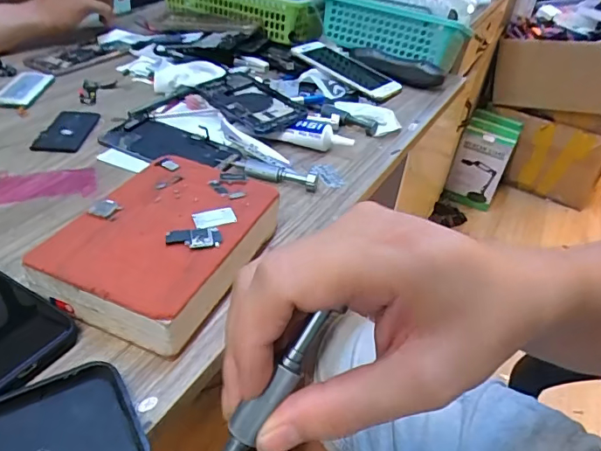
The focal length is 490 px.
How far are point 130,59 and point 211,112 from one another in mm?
221

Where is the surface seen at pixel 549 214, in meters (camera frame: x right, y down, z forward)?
(0.916, -0.040, 1.807)

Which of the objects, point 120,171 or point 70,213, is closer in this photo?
point 70,213

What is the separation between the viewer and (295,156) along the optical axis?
529 mm

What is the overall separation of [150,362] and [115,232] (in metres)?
0.097

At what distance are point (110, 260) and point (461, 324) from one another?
0.233m

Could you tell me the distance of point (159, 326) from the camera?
295 millimetres

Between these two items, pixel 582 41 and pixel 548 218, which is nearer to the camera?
pixel 582 41

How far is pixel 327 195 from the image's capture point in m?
0.473

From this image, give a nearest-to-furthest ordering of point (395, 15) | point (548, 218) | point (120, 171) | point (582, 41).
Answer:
point (120, 171)
point (395, 15)
point (582, 41)
point (548, 218)

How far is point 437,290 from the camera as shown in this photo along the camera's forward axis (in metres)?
0.182

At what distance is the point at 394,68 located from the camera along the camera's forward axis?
711 mm

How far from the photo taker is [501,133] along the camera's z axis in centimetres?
167.5

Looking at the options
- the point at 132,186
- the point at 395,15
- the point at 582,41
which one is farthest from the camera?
the point at 582,41

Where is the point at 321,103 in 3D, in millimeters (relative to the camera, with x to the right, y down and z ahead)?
(27, -153, 618)

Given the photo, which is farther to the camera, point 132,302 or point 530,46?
point 530,46

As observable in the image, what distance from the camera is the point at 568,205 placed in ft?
6.046

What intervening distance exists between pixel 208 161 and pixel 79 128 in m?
0.153

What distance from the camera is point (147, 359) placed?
31.5 cm

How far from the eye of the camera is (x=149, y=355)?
12.43 inches

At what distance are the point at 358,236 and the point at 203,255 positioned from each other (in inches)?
6.82

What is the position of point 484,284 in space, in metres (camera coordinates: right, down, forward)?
(0.074, 0.024, 0.197)

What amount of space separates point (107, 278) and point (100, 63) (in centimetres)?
49.9
